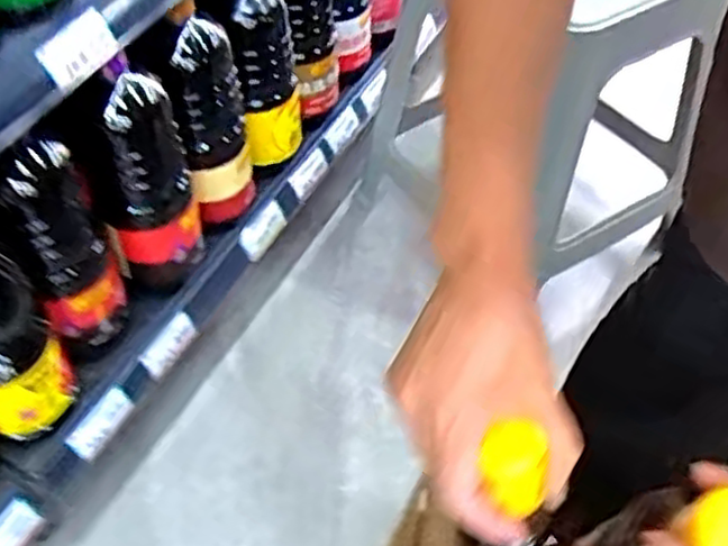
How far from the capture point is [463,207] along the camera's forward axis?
1.268 ft

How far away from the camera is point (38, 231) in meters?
0.720

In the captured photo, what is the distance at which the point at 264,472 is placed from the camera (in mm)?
954

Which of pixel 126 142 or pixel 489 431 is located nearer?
pixel 489 431

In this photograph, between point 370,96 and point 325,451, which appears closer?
point 325,451

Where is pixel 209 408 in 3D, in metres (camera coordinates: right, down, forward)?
(-0.193, 0.170, 1.007)

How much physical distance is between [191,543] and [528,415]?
2.073 feet

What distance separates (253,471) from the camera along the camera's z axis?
95.5 cm

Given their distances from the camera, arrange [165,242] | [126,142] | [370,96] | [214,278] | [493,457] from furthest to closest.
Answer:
[370,96]
[214,278]
[165,242]
[126,142]
[493,457]

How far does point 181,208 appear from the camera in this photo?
855mm

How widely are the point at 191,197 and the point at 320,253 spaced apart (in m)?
0.331

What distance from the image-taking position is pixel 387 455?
0.974 m

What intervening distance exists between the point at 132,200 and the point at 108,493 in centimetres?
35.4

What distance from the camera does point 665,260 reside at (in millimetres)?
636

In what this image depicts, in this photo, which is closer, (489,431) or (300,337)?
(489,431)

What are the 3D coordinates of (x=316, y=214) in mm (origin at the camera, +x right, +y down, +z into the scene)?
(-72, -89, 1225)

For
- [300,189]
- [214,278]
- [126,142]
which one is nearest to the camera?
[126,142]

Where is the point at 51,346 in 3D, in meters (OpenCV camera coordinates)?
(-0.292, 0.069, 0.745)

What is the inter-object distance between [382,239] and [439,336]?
79.3cm

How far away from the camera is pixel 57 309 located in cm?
78.9

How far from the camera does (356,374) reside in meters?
1.040

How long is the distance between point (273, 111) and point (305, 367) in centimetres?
32.8

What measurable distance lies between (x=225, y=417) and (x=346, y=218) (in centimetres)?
37.5
